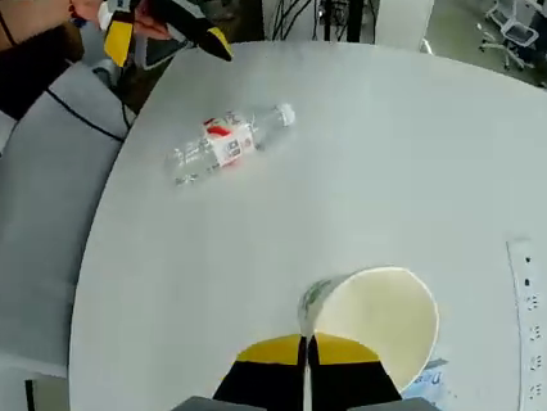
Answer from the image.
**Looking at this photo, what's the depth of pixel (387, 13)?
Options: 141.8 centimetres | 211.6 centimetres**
141.8 centimetres

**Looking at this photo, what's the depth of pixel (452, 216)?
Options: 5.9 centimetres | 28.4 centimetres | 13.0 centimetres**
28.4 centimetres

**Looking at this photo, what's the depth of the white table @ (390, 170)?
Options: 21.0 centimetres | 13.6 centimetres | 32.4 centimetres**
32.4 centimetres

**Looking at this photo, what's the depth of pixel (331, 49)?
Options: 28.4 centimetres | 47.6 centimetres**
47.6 centimetres

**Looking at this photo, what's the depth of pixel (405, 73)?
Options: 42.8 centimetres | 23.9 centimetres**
42.8 centimetres

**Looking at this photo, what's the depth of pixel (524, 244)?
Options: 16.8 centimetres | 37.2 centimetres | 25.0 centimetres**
25.0 centimetres

